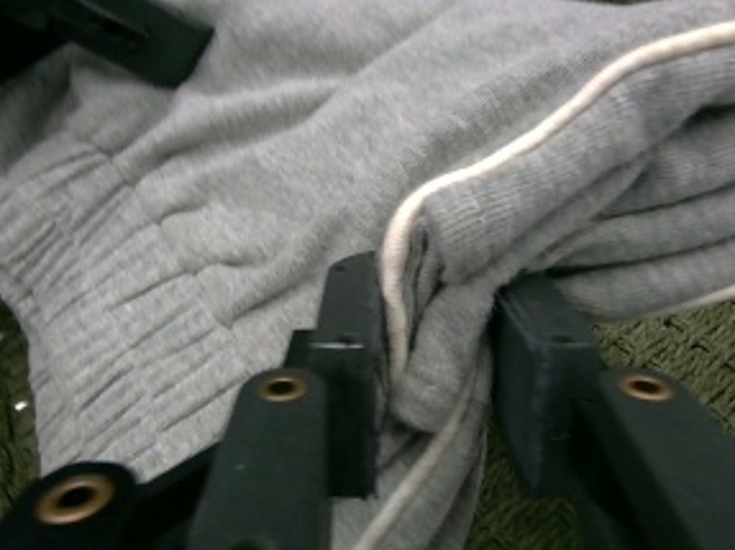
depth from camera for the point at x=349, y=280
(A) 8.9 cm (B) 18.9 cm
A
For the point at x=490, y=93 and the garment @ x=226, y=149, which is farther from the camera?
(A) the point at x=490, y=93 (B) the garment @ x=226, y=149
B
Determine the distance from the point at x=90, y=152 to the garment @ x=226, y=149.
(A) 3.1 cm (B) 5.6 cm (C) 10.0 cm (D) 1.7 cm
B
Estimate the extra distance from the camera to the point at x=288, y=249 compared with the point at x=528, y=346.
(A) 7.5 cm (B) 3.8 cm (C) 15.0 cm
B
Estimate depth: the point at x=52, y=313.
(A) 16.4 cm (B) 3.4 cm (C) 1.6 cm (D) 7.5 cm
A
